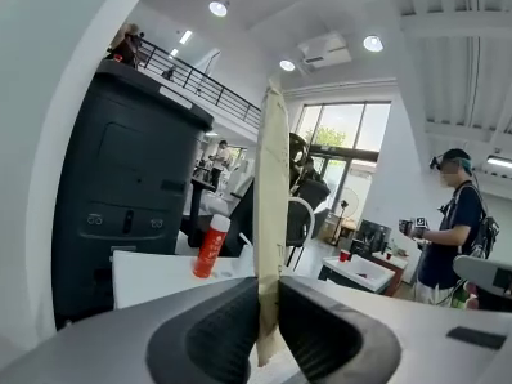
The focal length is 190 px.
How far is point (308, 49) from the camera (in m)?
4.534
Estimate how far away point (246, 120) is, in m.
6.135
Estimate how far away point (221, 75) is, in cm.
528.4
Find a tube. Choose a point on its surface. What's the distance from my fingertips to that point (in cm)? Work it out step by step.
Where the fingertips would meet: at (279, 275), depth ~ 11.0 cm
Tube: at (270, 201), depth ~ 10.8 cm
Forward = object depth - fingertip depth = 10.8 - 11.0 = -0.2 cm
Right of the fingertips ~ -0.5 cm
Down from the fingertips ~ -4.5 cm
Total distance = sqrt(forward**2 + right**2 + down**2) = sqrt((-0.2)**2 + (-0.5)**2 + (-4.5)**2) = 4.5 cm
